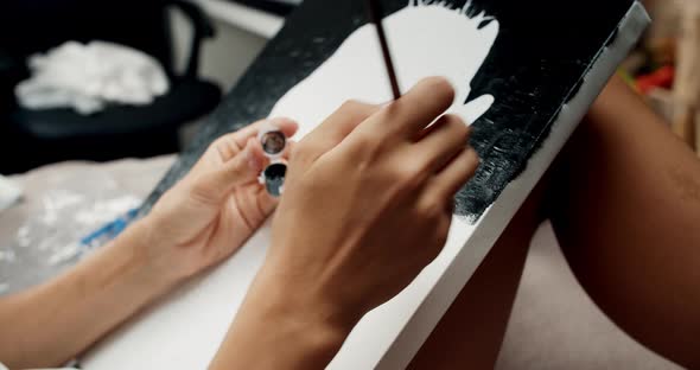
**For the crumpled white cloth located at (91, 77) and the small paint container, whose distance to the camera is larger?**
My answer is the crumpled white cloth.

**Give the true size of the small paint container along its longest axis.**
Around 2.4 inches long.

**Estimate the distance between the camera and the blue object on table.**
Its depth is about 34.0 inches.

